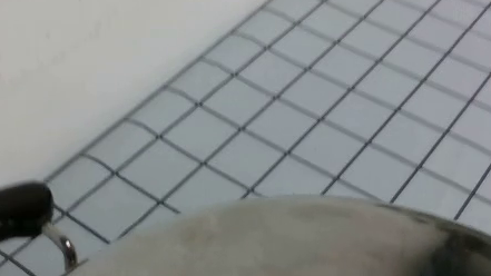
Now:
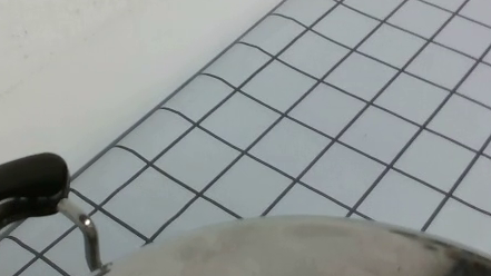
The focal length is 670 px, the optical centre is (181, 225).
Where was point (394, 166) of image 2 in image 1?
[340, 178]
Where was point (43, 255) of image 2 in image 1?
[13, 257]
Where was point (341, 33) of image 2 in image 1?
[296, 53]
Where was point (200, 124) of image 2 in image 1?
[163, 136]
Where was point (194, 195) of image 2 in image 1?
[155, 202]
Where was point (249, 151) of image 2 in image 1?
[208, 163]
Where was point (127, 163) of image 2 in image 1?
[93, 171]
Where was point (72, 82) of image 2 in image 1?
[41, 98]
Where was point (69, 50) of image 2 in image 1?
[38, 69]
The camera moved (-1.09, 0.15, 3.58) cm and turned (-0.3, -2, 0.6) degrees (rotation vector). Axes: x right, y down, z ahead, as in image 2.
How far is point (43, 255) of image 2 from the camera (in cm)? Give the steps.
In image 1: (13, 257)
Lens distortion: small
Without the rotation = (13, 257) rotated by (0.3, 2, -0.6) degrees = (38, 255)
Disparity in x = 38 - 43 = -5 px, too small to triangulate
Depth: about 43.3 cm
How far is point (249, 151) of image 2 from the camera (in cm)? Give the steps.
In image 1: (208, 163)
Lens distortion: small
Without the rotation = (208, 163) rotated by (0.3, 2, -0.6) degrees = (231, 159)
Disparity in x = 231 - 249 = -18 px
Pixels from centre = 231 - 181 = 50 px
Depth = (focal length * move right - pixels from centre * move ahead) / disparity = (670 * (-1.09) - 50 * 3.58) / (-18) = (-730.3 - 179) / (-18) = -909.3 / (-18) = 50.5 cm
